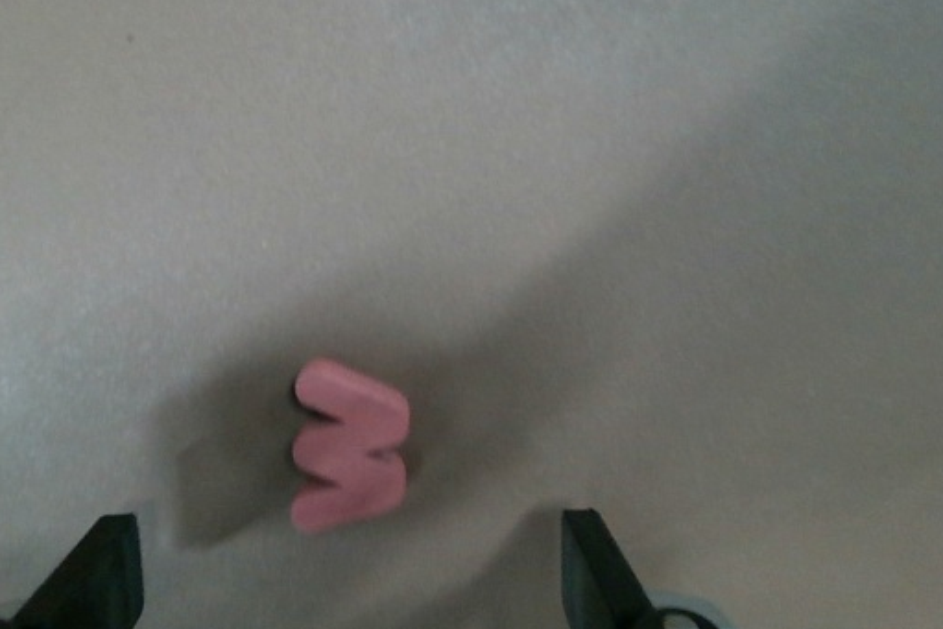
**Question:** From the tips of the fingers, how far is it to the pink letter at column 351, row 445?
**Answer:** ~1.0 in

